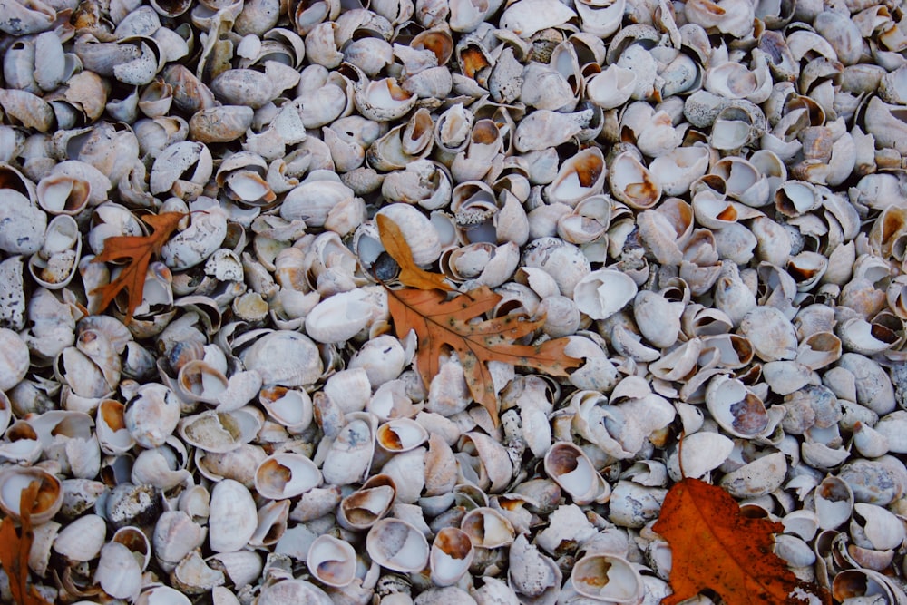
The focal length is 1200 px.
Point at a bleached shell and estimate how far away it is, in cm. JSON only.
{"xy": [219, 430], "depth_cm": 55.3}
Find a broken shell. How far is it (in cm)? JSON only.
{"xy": [286, 475], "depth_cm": 54.9}
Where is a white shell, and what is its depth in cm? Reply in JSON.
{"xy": [230, 516], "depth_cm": 52.9}
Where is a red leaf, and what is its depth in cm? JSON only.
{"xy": [135, 258], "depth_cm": 57.0}
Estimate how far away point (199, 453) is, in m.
0.548
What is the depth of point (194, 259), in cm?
57.5
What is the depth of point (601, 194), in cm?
62.9
